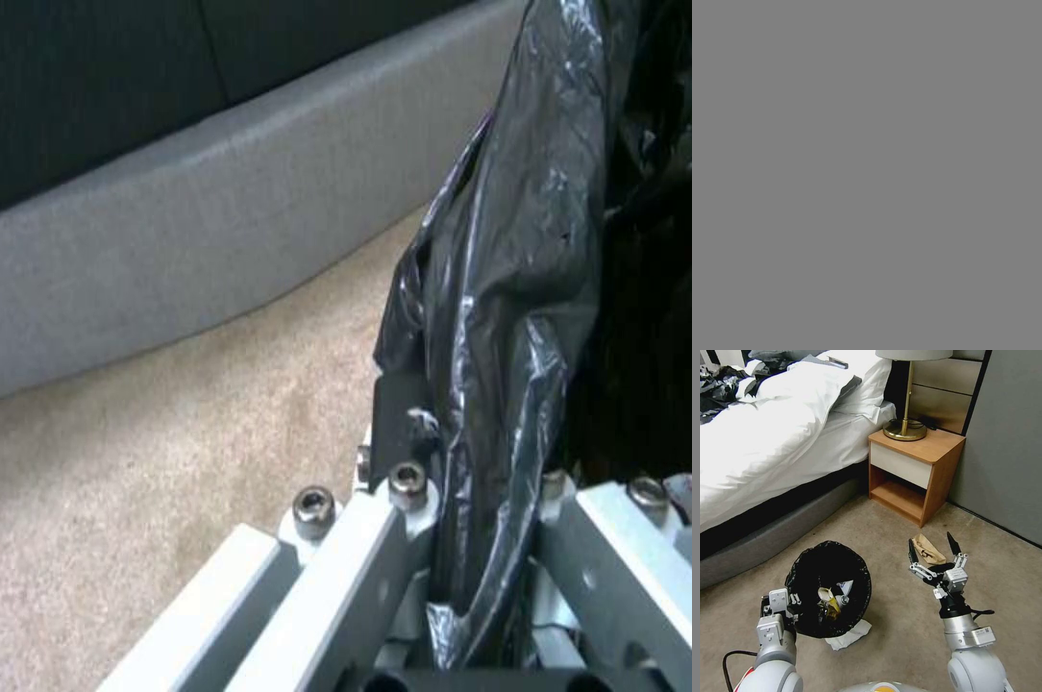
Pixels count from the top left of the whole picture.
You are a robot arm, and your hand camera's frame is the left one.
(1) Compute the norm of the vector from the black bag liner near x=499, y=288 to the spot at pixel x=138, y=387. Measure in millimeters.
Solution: 548 mm
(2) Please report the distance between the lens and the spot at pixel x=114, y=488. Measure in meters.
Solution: 0.504 m
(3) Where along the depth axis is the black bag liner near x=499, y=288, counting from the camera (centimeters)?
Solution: 9.9 cm
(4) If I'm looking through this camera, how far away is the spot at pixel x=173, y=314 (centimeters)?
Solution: 57.4 cm
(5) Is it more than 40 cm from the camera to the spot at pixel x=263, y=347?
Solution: Yes
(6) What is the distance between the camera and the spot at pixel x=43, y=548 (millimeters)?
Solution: 481 mm
